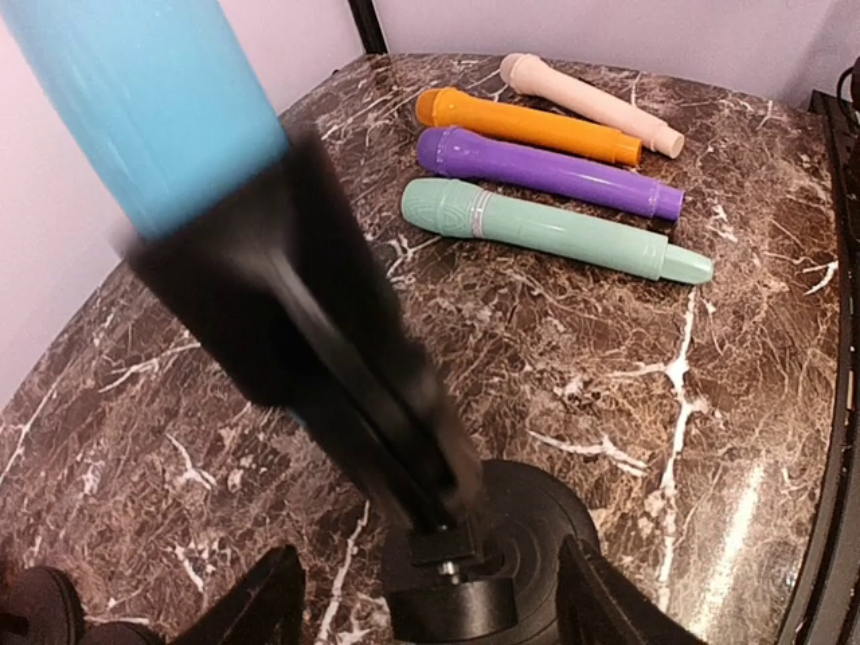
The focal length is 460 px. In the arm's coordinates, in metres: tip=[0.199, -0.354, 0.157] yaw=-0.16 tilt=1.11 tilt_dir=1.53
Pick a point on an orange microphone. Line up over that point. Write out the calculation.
Orange microphone: pixel (449, 106)
Spot straight below the gripper: (430, 568)
Gap right in the image ≈ 0.005 m
Gap up in the image ≈ 0.417 m
Image right, in the arm's axes = (cos(yaw), sin(yaw)) = (cos(-0.16), sin(-0.16)) = (0.987, -0.159)
Image up, in the arm's axes = (-sin(yaw), cos(yaw)) = (0.159, 0.987)
Move = gap right * image right + gap up * image up = 0.005 * (0.987, -0.159) + 0.417 * (0.159, 0.987) = (0.071, 0.411) m
New position = tip + move = (0.199, -0.354) + (0.071, 0.411) = (0.270, 0.057) m
Length of the move = sqrt(0.071^2 + 0.411^2) = 0.417 m
Lined up to begin with (within 0.02 m)? 0.417 >= 0.02, so no
